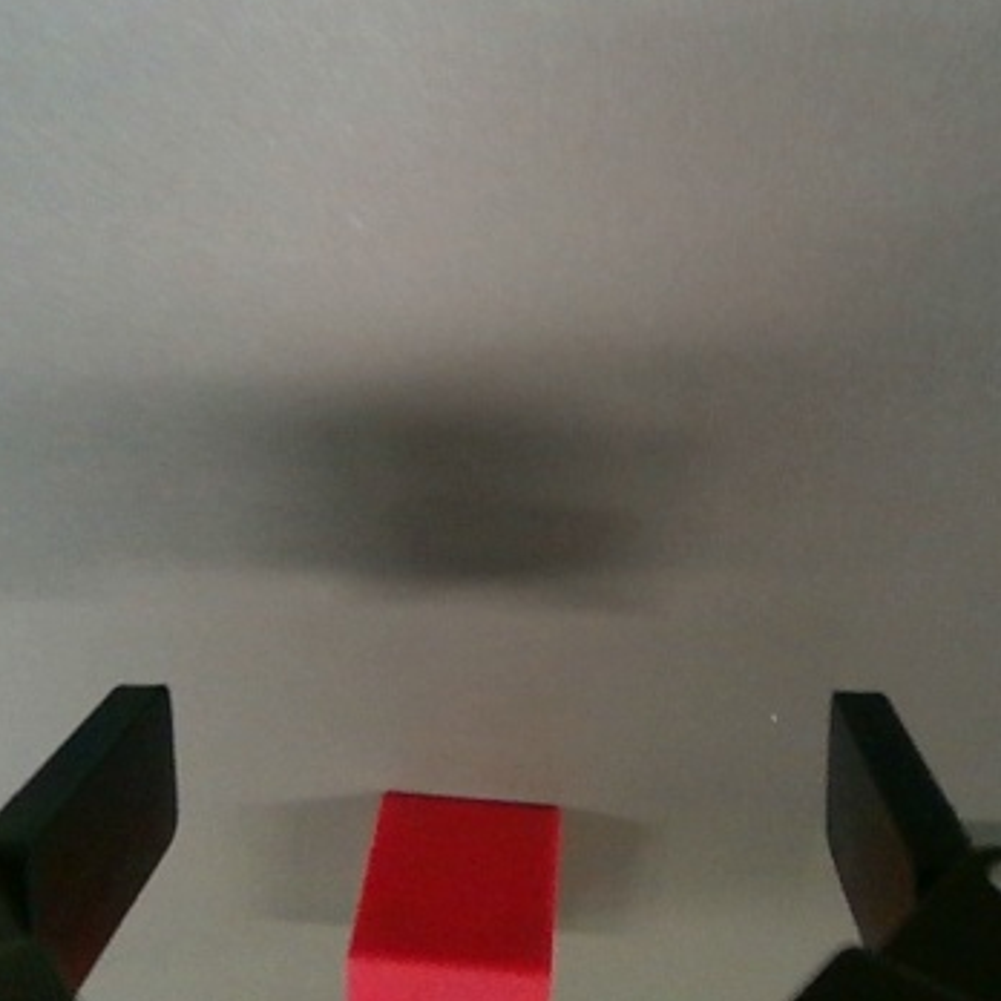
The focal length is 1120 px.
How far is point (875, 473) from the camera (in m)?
0.17
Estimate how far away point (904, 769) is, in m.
0.13
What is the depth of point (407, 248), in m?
0.15
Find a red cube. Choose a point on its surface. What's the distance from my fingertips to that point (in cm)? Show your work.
Where the fingertips would meet: at (502, 761), depth: about 16.4 cm
Red cube: at (458, 901), depth: about 18.1 cm
Forward = object depth - fingertip depth = 18.1 - 16.4 = 1.7 cm
Right of the fingertips: about -0.8 cm
Down from the fingertips: about 2.9 cm
Straight-line distance = sqrt(forward^2 + right^2 + down^2) = sqrt(1.7^2 + (-0.8)^2 + 2.9^2) = 3.5 cm
